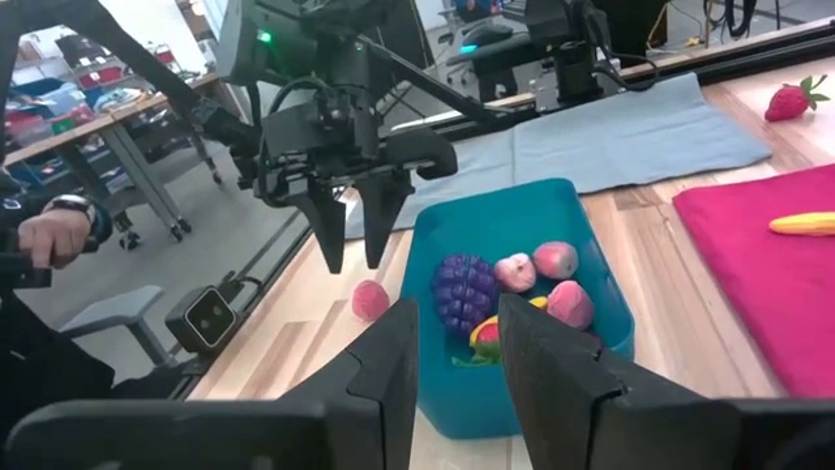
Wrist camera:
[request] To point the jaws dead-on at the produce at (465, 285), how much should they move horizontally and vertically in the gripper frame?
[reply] 2 centimetres right / 8 centimetres down
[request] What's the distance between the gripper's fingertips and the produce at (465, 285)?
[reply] 20 centimetres
